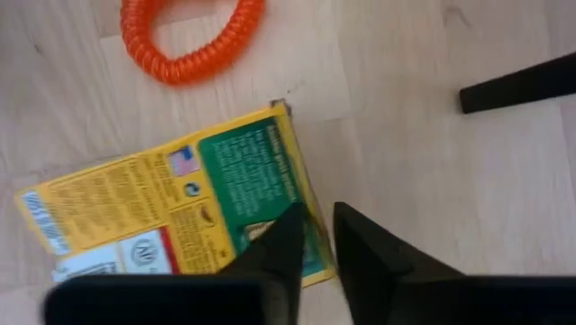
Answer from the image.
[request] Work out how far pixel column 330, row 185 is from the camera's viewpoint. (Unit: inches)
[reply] about 4.9 in
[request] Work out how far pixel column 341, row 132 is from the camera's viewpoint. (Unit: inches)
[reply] about 4.9 in
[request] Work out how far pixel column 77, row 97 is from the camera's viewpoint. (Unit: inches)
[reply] about 4.6 in
